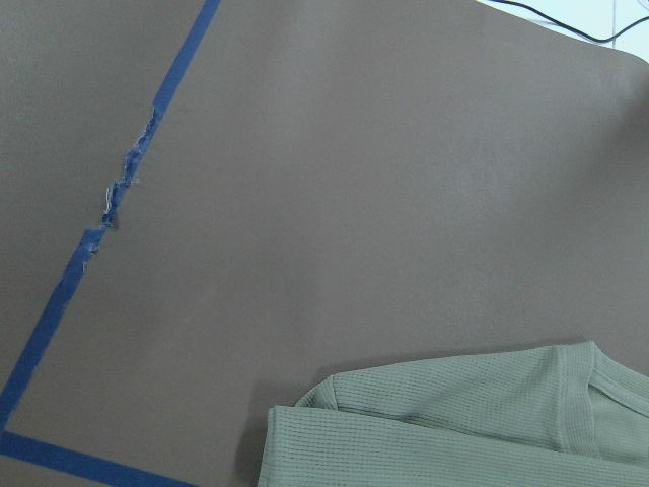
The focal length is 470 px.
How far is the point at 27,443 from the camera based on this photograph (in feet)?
0.732

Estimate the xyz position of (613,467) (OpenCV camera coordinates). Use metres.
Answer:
(0.167, 0.128, 0.272)

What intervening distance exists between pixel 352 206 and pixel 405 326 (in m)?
0.082

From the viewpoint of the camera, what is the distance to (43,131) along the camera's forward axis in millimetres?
280

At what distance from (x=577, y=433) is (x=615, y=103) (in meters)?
0.264

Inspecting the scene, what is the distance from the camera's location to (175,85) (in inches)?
12.16

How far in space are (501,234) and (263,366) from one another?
0.179 metres

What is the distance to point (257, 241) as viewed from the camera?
0.923 ft

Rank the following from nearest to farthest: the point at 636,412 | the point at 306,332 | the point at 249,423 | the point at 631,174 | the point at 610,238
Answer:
1. the point at 249,423
2. the point at 306,332
3. the point at 636,412
4. the point at 610,238
5. the point at 631,174

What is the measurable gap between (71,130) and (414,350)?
24.4 cm

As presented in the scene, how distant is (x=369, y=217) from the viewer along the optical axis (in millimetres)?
302

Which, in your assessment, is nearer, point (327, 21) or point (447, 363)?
point (447, 363)

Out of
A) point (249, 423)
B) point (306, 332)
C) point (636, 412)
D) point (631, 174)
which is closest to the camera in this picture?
point (249, 423)

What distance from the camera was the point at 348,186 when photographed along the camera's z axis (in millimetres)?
307

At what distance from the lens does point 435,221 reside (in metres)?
0.310

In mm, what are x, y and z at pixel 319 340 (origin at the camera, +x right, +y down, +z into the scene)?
(-3, 53, 268)

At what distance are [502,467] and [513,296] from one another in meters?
0.101

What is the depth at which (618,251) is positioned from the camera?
0.330 metres

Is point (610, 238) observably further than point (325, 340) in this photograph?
Yes

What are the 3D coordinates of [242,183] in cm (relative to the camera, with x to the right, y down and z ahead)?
(-5.1, -3.9, 29.3)

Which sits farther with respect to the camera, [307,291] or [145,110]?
[145,110]

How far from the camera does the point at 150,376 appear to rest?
244 mm

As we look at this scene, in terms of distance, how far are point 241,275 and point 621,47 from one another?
1.861 ft
